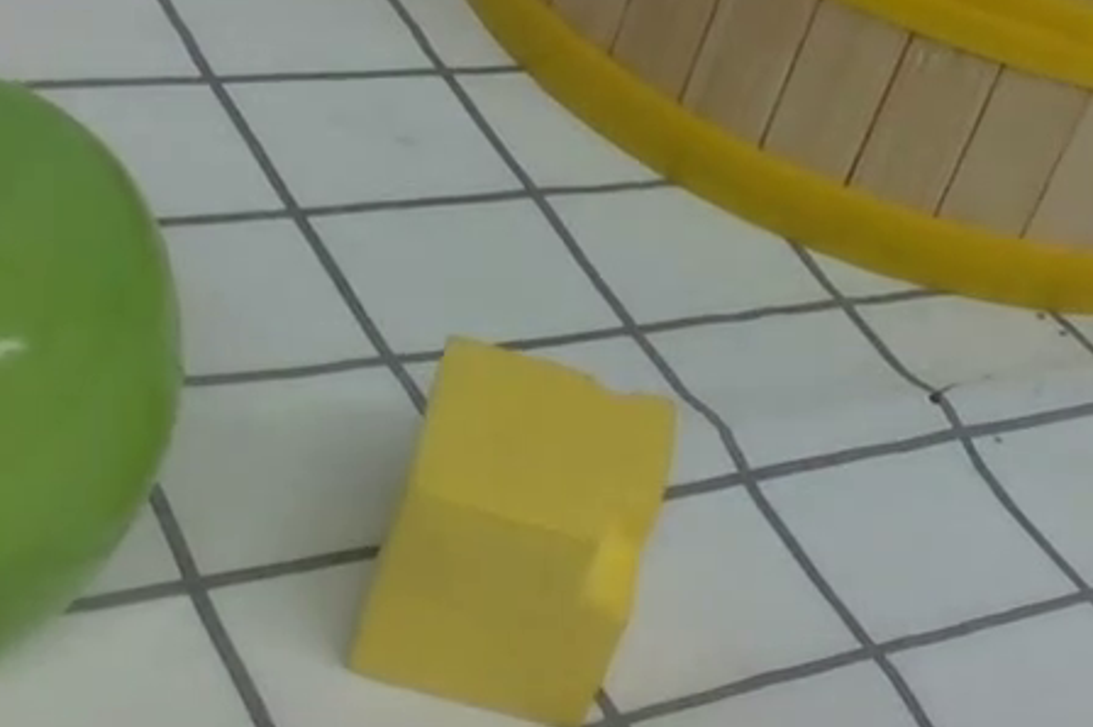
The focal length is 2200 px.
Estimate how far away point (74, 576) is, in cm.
26.3
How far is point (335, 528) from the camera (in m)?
0.324
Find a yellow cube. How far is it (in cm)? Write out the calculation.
Pixel: (496, 603)
Edges: (468, 702), (570, 371)
Apparent size = sqrt((570 - 468)^2 + (702 - 371)^2) = 346 px
Physical size ≈ 4.8 cm
Depth = focal length * physical size / apparent size = 2200 * 4.8 / 346 = 30.5 cm
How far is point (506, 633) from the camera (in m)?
0.300
